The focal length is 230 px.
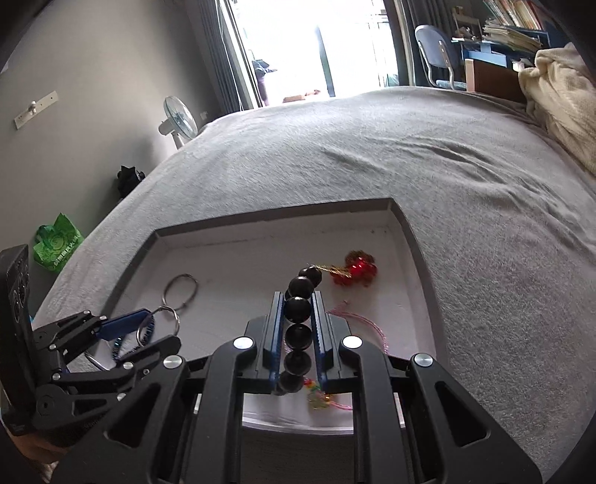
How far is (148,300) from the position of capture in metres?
0.220

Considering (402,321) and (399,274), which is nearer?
(402,321)

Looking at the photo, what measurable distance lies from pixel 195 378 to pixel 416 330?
0.145 metres

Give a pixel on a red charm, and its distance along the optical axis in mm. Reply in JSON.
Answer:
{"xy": [356, 270], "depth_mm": 179}

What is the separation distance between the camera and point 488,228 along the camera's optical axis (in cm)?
18.6

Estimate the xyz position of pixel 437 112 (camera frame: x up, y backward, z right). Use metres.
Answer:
(0.381, -0.489, 0.414)

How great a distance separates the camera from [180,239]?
269 millimetres

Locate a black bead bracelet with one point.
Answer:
[298, 309]

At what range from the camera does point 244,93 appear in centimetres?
204.1

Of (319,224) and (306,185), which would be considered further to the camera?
(306,185)

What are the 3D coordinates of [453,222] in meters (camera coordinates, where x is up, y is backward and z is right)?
(0.024, -0.205, 0.173)

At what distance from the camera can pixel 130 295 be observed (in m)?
0.214

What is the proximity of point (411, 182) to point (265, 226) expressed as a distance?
0.656ft

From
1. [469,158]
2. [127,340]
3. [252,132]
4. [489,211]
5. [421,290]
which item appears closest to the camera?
[421,290]

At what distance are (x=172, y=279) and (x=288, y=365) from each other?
0.191 m

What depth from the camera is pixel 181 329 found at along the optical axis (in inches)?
7.30

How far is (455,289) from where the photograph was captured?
0.154 metres

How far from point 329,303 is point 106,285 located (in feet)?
1.070

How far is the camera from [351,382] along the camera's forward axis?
0.062 metres
